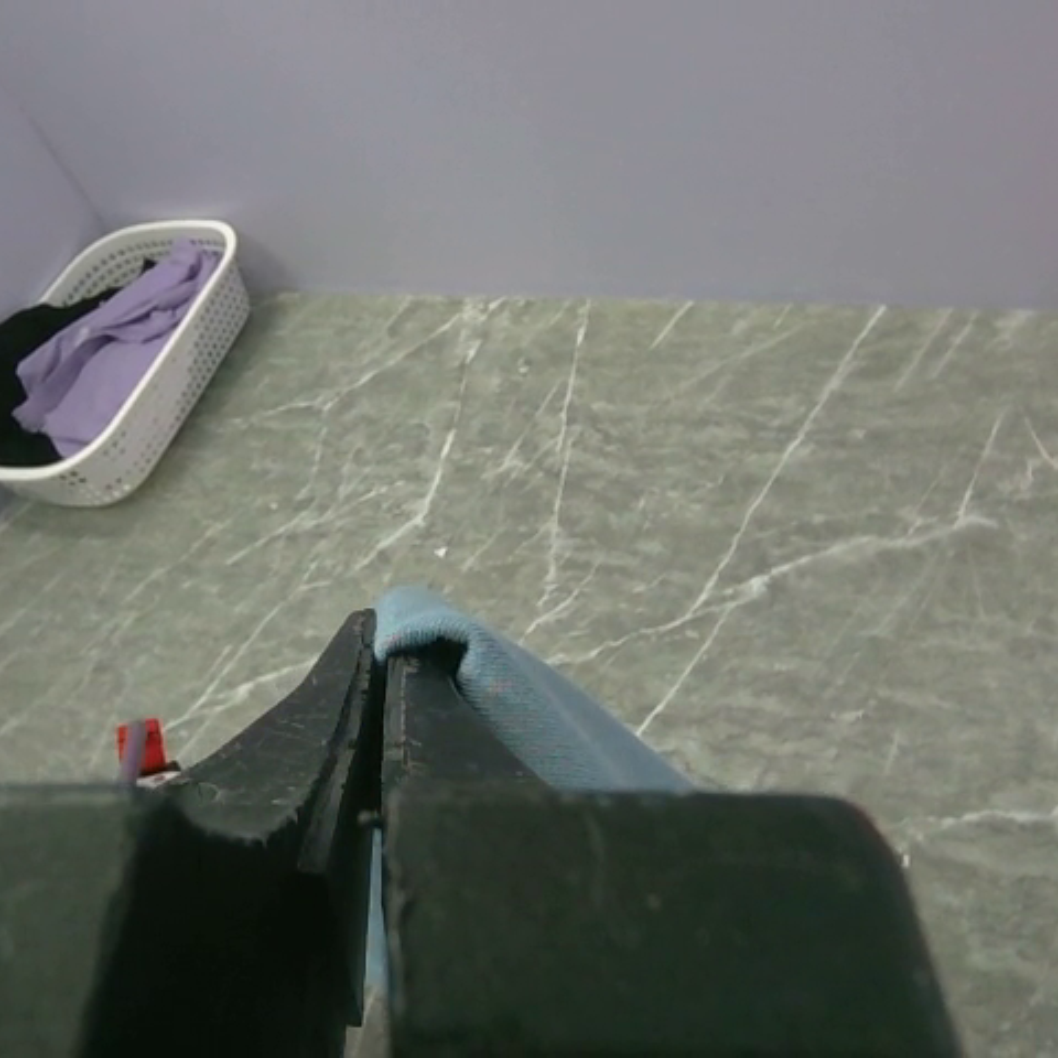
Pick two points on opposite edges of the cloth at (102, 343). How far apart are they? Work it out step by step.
True size: about 26.5 cm
Edges: (35, 430), (182, 241)
Apparent size = sqrt((182 - 35)^2 + (430 - 241)^2) = 239 px
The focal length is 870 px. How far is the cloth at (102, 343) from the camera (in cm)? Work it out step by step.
Depth = focal length * true size / apparent size = 870 * 26.5 / 239 = 96.5 cm
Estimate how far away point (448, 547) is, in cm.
68.2
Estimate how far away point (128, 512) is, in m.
0.838
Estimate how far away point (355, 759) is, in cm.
8.5
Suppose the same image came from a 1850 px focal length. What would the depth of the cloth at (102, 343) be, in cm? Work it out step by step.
Depth = focal length * true size / apparent size = 1850 * 26.5 / 239 = 205.1 cm
